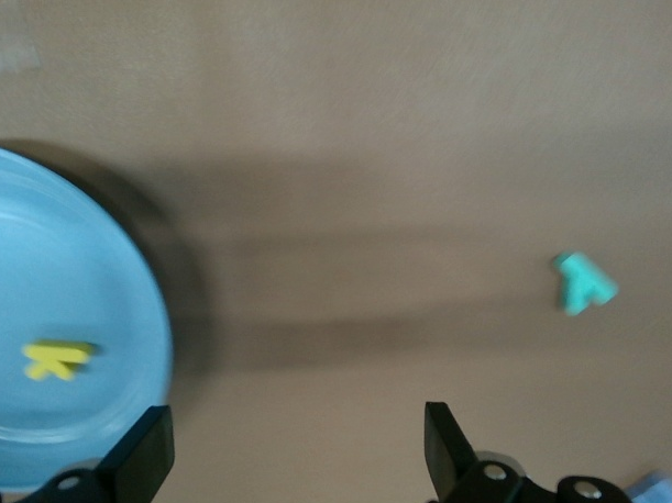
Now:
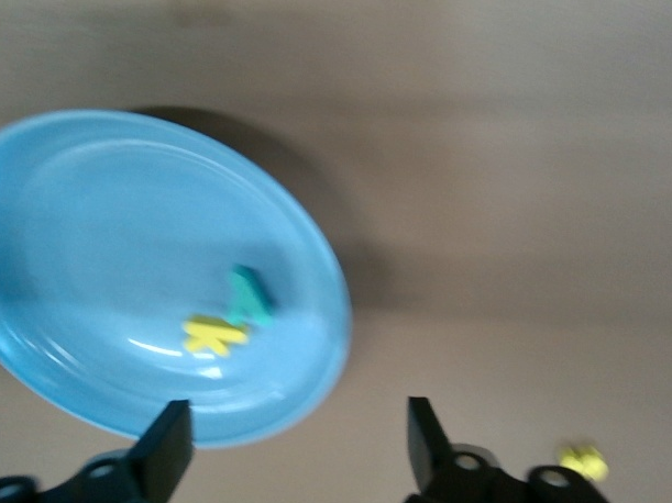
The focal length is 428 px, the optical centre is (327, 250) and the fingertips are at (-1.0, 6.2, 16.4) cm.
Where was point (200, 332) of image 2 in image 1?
[41, 355]
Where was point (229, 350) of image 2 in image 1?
[72, 373]
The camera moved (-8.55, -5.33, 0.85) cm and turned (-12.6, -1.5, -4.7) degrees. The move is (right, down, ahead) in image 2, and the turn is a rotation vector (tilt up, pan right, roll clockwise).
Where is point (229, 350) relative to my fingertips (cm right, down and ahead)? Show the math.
Match in image 1: (72, 373)
Lens distortion: small
Without the rotation = (72, 373) rotated by (12.6, 1.5, 4.7) degrees = (90, 255)
Disparity in x = 90 − 229 = -139 px
Pixels from centre = 90 − 327 = -237 px
Depth = (focal length × move right − pixels from centre × move ahead) ÷ disparity = (428 × (-8.55) − (-237) × 0.85) ÷ (-139) = (-3659.4 − (-201.45)) ÷ (-139) = -3457.95 ÷ (-139) = 24.9 cm
Right of the camera = (x − centre x) × depth ÷ focal length = (229 − 327) × 24.9 ÷ 428 = -5.7 cm
Down from the camera = (y − centre y) × depth ÷ focal length = (350 − 250) × 24.9 ÷ 428 = 5.8 cm
From the fingertips = (right, down, depth) − fingertips = (-5.7, 5.8, 24.9) − (-1.0, 6.2, 16.4) = (-4.7, -0.4, 8.5) cm
Between the fingers? no
